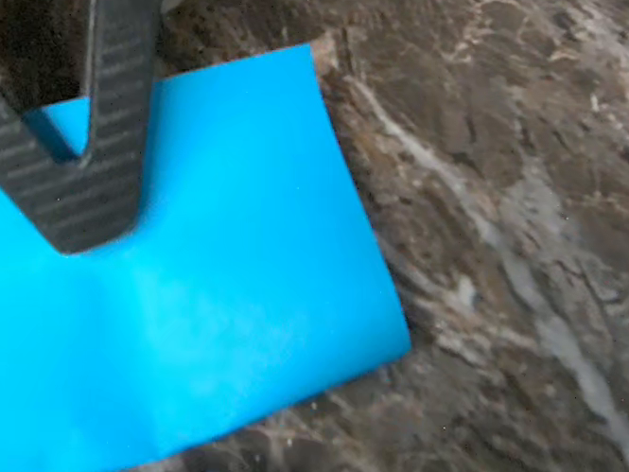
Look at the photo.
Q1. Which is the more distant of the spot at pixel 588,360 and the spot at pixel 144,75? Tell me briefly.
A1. That would be the spot at pixel 588,360.

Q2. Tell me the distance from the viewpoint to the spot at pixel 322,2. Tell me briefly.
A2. Estimated at 0.148 m.

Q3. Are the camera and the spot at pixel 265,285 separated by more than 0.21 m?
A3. no

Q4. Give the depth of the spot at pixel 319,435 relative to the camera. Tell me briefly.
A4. Somewhere near 0.115 m.

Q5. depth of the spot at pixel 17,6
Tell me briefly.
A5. Around 0.131 m.

